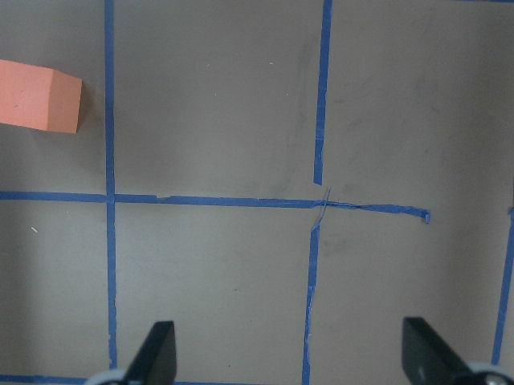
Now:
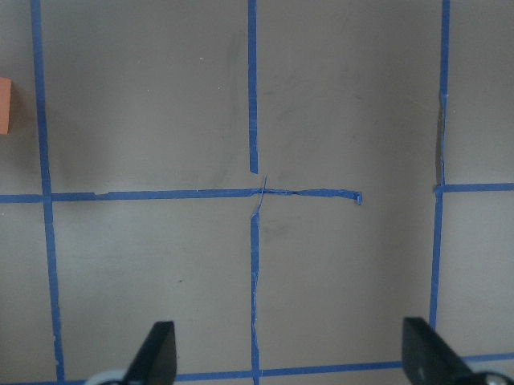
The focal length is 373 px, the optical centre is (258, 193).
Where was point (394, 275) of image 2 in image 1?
[459, 299]
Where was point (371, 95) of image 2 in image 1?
[448, 107]
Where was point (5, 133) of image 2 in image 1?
[74, 132]
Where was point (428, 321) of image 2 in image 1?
[492, 350]
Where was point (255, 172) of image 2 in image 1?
[319, 183]
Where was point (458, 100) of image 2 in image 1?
out of view
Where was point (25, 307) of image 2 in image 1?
[83, 304]
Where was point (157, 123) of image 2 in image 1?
[222, 129]
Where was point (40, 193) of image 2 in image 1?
[104, 193]
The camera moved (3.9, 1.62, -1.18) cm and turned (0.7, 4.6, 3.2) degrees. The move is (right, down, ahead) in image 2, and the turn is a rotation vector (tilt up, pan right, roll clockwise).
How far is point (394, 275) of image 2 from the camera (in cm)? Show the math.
In image 1: (459, 299)
Lens distortion: small
Without the rotation = (459, 299) rotated by (-0.7, -4.6, -3.2) degrees = (428, 290)
Disparity in x = 428 - 394 = 34 px
Pixels from centre = 428 - 258 = 170 px
Depth = (focal length · move right - pixels from centre · move ahead) / disparity = (373 · 3.9 - 170 · (-1.18)) / 34 = (1454.7 - (-200.6)) / 34 = 1655.3 / 34 = 48.7 cm
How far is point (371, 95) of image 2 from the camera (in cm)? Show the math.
In image 1: (448, 107)
Lens distortion: small
Without the rotation = (448, 107) rotated by (-0.7, -4.6, -3.2) degrees = (407, 106)
Disparity in x = 407 - 371 = 36 px
Pixels from centre = 407 - 258 = 149 px
Depth = (focal length · move right - pixels from centre · move ahead) / disparity = (373 · 3.9 - 149 · (-1.18)) / 36 = (1454.7 - (-175.82)) / 36 = 1630.52 / 36 = 45.3 cm
